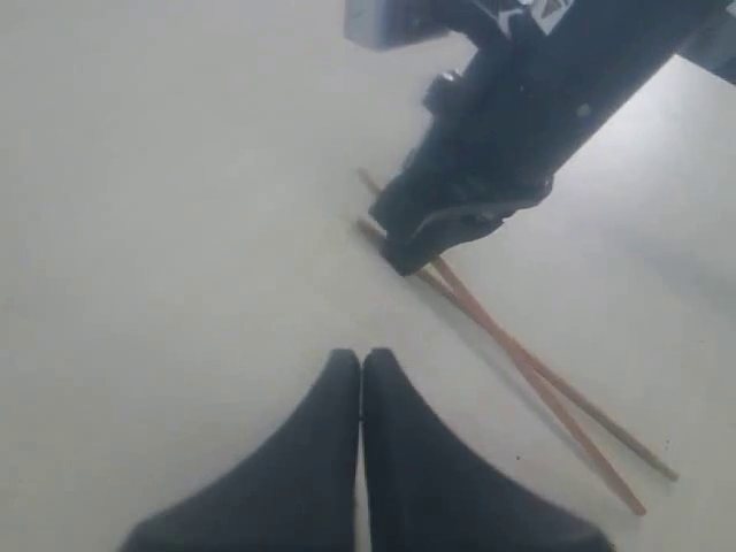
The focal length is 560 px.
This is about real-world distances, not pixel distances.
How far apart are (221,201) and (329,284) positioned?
3.67 inches

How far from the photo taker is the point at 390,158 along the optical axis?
424 mm

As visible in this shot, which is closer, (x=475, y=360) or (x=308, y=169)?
(x=475, y=360)

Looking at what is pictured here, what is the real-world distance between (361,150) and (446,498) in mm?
376

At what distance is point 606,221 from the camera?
0.43 meters

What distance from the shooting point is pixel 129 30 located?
1.535ft

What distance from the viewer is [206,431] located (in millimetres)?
279

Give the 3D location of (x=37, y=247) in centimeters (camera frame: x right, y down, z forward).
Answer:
(-18.8, -0.2, 32.7)

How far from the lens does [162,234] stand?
347 millimetres

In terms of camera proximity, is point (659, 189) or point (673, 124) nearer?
point (659, 189)

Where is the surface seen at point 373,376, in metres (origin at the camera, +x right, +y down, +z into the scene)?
(0.001, 0.023, 0.102)

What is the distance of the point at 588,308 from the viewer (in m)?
0.37

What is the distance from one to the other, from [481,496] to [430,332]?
27.3 cm

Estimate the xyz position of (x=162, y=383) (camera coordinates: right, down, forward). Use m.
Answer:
(-0.104, 0.068, 0.290)

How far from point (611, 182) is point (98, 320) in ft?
1.29

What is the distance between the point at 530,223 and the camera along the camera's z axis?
1.354 ft

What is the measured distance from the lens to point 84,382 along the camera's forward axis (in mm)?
285

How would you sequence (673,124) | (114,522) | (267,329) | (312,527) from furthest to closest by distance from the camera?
(673,124) → (267,329) → (114,522) → (312,527)

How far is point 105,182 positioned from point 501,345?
0.27 m

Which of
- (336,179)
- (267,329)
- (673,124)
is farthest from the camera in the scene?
(673,124)

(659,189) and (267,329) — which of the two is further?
(659,189)

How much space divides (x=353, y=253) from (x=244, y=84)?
182 millimetres

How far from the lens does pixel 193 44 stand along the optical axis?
470 mm
